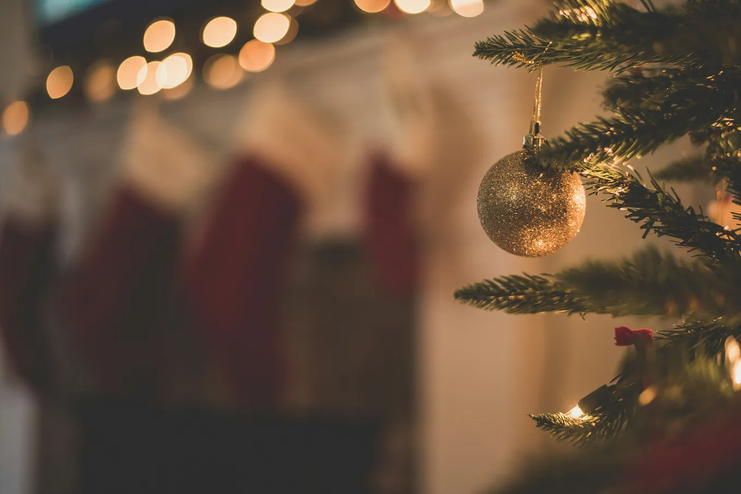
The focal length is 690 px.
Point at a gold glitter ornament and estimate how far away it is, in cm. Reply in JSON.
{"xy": [531, 198], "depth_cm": 41.6}
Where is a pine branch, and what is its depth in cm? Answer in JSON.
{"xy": [628, 134], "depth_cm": 37.9}
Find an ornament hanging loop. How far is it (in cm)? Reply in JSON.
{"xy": [536, 120], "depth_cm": 43.8}
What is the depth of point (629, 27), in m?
0.357
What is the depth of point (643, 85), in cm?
44.1
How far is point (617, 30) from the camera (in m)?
0.357
